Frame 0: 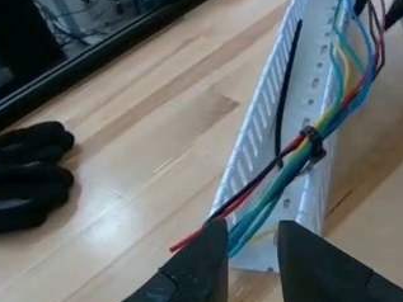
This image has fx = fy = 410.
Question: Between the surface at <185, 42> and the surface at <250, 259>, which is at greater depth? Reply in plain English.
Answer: The surface at <185, 42> lies farther out.

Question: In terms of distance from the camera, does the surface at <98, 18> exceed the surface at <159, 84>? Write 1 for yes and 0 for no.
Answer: 1

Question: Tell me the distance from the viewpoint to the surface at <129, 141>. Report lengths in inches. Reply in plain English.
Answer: 14.5 in.

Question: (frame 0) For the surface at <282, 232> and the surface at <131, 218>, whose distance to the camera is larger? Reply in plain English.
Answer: Looks like the surface at <131, 218>.

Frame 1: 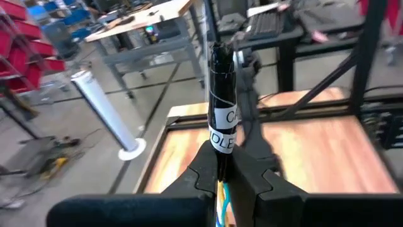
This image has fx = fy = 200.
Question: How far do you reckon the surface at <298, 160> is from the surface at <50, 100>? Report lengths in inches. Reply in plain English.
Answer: Roughly 190.9 in in a straight line.

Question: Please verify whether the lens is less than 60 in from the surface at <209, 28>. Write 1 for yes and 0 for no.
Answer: 1

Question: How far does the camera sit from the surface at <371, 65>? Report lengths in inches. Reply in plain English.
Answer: The surface at <371, 65> sits about 23.2 in away.

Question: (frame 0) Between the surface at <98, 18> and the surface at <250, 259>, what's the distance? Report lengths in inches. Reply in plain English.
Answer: Estimated: 121.8 in.

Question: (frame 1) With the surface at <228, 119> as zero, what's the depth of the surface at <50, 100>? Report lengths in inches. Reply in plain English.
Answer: Roughly 157.3 in.

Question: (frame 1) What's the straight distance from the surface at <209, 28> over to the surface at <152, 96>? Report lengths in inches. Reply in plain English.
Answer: Best guess: 83.7 in.

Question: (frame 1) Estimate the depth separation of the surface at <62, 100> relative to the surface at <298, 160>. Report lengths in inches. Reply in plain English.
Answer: by 131.1 in

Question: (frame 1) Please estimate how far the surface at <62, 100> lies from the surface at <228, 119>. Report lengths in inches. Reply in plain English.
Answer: The distance is about 188.6 in.

